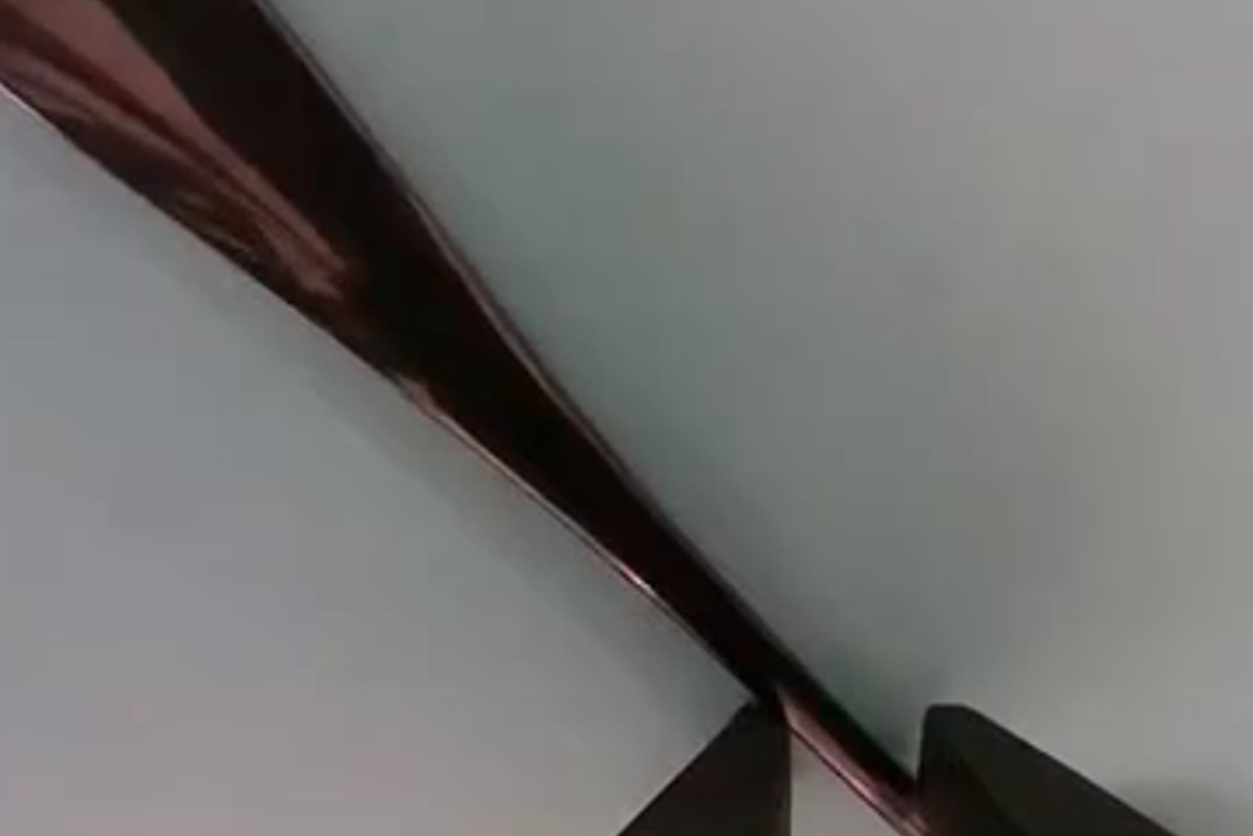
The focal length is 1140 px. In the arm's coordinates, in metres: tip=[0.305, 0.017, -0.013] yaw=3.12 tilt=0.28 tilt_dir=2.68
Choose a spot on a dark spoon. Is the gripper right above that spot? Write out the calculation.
Dark spoon: at (316, 229)
Going straight down, the gripper lands at: (850, 752)
Offset right in the image ≈ -0.040 m
Offset up in the image ≈ 0.052 m
Image right, in the arm's axes = (cos(yaw), sin(yaw)) = (cos(3.12), sin(3.12)) = (-1.000, 0.022)
Image up, in the arm's axes = (-sin(yaw), cos(yaw)) = (-0.022, -1.000)
Move = offset right × image right + offset up × image up = -0.040 × (-1.000, 0.022) + 0.052 × (-0.022, -1.000) = (0.039, -0.053) m
Goal = tip + move = (0.305, 0.017) + (0.039, -0.053) = (0.344, -0.036) m
Distance to move = √(0.039² + (-0.053)²) = 0.066 m
Lined up (within 0.02 m)? 0.066 ≥ 0.02, so no
